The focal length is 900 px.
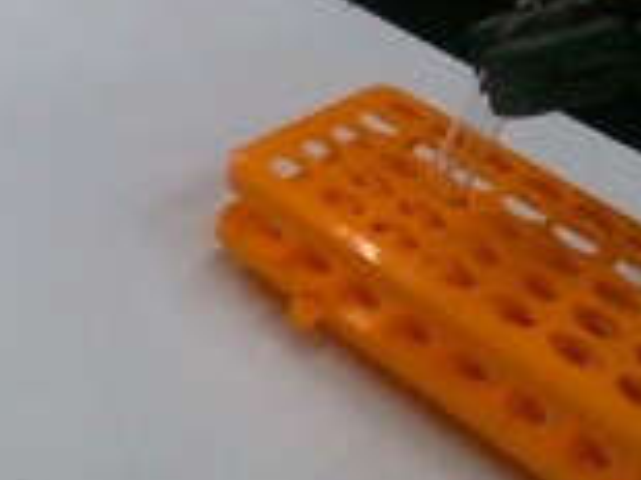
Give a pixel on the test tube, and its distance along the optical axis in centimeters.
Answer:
(473, 134), 35.0 centimeters

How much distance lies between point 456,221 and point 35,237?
15.7 cm

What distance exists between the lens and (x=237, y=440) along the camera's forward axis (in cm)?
28.9

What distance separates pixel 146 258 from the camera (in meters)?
0.343

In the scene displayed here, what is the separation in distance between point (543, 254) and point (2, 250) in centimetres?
19.8

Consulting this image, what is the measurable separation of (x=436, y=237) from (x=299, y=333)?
0.199 feet

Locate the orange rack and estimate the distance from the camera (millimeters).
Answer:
[568, 324], 312 millimeters

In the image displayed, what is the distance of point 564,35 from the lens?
0.281 m

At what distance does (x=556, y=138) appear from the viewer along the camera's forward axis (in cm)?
53.7

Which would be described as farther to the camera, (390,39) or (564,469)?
(390,39)

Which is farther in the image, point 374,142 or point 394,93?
point 394,93

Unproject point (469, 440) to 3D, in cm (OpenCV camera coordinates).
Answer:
(4.9, 6.8, 32.5)

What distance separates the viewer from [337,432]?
0.307m

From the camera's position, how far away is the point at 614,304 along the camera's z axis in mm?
343

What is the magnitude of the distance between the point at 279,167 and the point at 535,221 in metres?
0.101

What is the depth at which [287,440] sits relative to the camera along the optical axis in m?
0.296

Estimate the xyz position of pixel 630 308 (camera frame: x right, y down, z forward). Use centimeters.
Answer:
(10.6, 2.3, 34.0)

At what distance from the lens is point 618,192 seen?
0.504m

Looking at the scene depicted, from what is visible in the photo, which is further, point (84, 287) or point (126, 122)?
point (126, 122)
